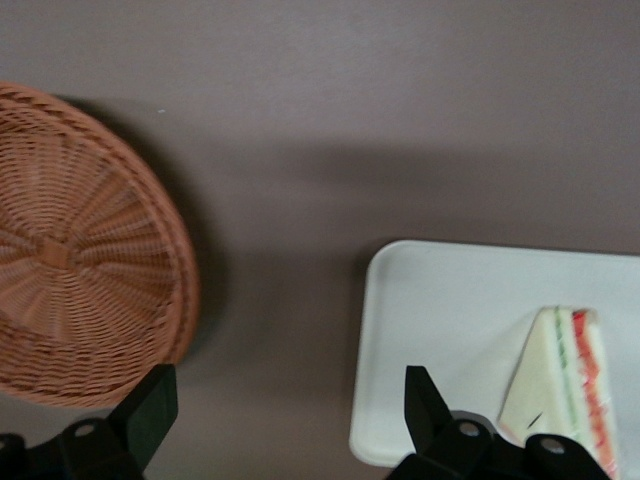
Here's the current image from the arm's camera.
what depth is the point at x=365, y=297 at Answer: approx. 36.9 centimeters
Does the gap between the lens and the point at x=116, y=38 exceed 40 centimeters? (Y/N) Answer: N
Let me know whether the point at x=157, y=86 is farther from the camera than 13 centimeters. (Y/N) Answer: Y
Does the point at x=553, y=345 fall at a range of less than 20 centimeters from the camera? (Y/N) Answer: N
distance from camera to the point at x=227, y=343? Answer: approx. 40.0 centimeters
